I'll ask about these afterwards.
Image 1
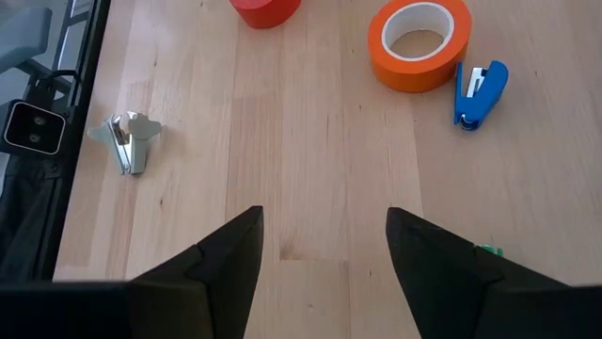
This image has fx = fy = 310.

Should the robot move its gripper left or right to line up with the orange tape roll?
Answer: right
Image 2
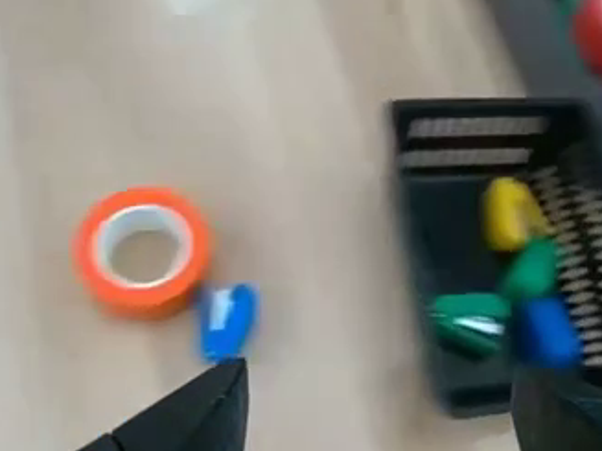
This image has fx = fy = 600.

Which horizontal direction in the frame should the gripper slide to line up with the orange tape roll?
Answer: left
